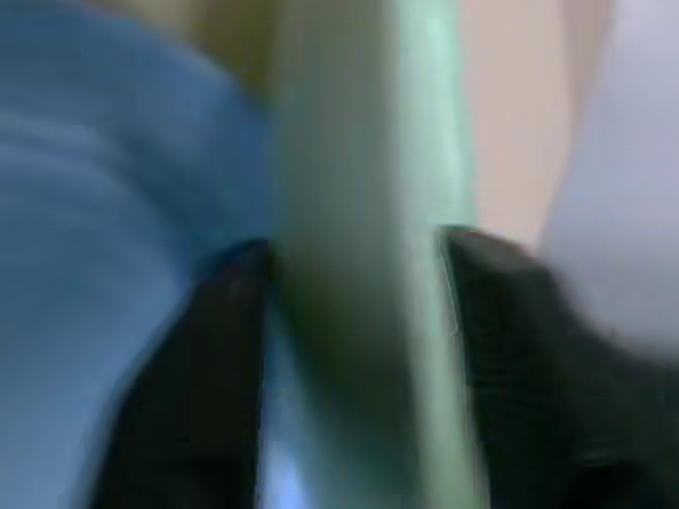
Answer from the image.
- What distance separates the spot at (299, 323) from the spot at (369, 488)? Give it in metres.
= 0.022
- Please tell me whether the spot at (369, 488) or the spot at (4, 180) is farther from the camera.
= spot at (4, 180)
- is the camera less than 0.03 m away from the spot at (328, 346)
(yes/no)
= No
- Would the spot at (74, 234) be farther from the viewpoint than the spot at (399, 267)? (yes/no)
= Yes
